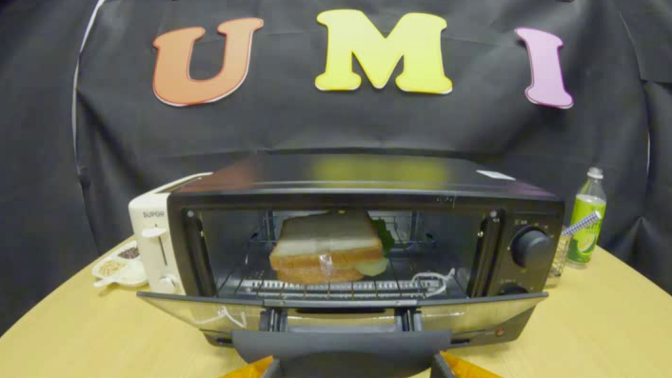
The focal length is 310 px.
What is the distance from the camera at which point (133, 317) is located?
0.31 meters

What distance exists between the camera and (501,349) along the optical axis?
0.796ft

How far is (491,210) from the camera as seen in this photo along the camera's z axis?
0.20 metres

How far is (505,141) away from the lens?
71.1cm

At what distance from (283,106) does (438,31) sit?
19.16 inches

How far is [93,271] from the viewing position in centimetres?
40.1

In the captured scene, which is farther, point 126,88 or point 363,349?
point 126,88

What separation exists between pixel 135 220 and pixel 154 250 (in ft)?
0.17

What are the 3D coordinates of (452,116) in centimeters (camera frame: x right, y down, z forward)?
(28.0, -21.7, 72.1)

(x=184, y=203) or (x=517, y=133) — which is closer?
(x=184, y=203)

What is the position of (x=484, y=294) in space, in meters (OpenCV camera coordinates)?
(0.123, 0.095, 0.222)

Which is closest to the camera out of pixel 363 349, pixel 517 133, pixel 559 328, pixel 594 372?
pixel 363 349

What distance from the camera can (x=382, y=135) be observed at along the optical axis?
72.8cm

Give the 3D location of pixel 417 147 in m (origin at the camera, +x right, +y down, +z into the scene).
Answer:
(0.189, -0.119, 0.722)

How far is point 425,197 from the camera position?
20.7cm

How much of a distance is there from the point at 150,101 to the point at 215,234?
69.5 centimetres

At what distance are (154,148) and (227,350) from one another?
0.67 m

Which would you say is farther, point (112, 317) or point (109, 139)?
point (109, 139)

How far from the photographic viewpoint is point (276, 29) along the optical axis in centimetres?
74.6

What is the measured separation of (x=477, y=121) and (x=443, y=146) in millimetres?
124

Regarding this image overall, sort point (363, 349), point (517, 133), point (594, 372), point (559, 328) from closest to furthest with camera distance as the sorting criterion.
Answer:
1. point (363, 349)
2. point (594, 372)
3. point (559, 328)
4. point (517, 133)

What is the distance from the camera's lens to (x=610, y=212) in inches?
26.51

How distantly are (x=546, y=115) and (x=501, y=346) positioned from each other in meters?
0.74
